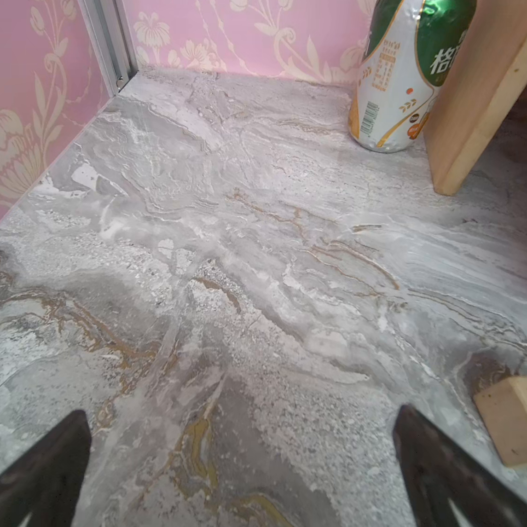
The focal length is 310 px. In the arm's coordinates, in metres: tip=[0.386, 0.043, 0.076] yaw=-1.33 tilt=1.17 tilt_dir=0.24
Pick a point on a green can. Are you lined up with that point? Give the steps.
Green can: at (413, 61)
Spot straight below the gripper: (242, 457)
Gap right in the image ≈ 0.120 m
Gap up in the image ≈ 0.212 m
Image right, in the arm's axes = (cos(yaw), sin(yaw)) = (cos(-1.33), sin(-1.33)) = (0.238, -0.971)
Image up, in the arm's axes = (-sin(yaw), cos(yaw)) = (0.971, 0.238)
Move = gap right × image right + gap up × image up = 0.120 × (0.238, -0.971) + 0.212 × (0.971, 0.238) = (0.234, -0.066) m
Target = tip + move = (0.386, 0.043) + (0.234, -0.066) = (0.620, -0.023) m
Distance to move = √(0.234² + (-0.066)²) = 0.243 m
Lined up (within 0.02 m)? 0.243 ≥ 0.02, so no
